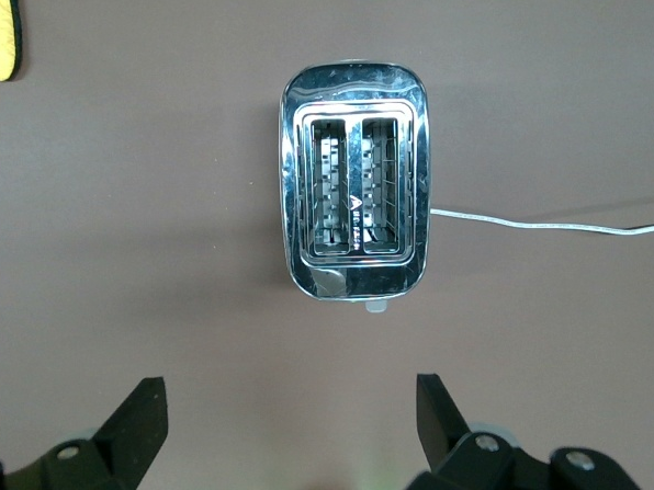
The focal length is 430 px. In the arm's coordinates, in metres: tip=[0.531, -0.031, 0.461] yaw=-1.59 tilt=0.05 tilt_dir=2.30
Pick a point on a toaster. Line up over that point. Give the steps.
Toaster: pixel (352, 189)
Spot straight below the gripper: (317, 242)
Gap right in the image ≈ 0.038 m
Gap up in the image ≈ 0.058 m
Image right, in the arm's axes = (cos(yaw), sin(yaw)) = (cos(-1.59), sin(-1.59)) = (-0.019, -1.000)
Image up, in the arm's axes = (-sin(yaw), cos(yaw)) = (1.000, -0.019)
Move = gap right × image right + gap up × image up = 0.038 × (-0.019, -1.000) + 0.058 × (1.000, -0.019) = (0.057, -0.039) m
New position = tip + move = (0.531, -0.031) + (0.057, -0.039) = (0.588, -0.070) m
Distance to move = √(0.057² + (-0.039)²) = 0.069 m
Lined up already (within 0.02 m)? 0.069 ≥ 0.02, so no
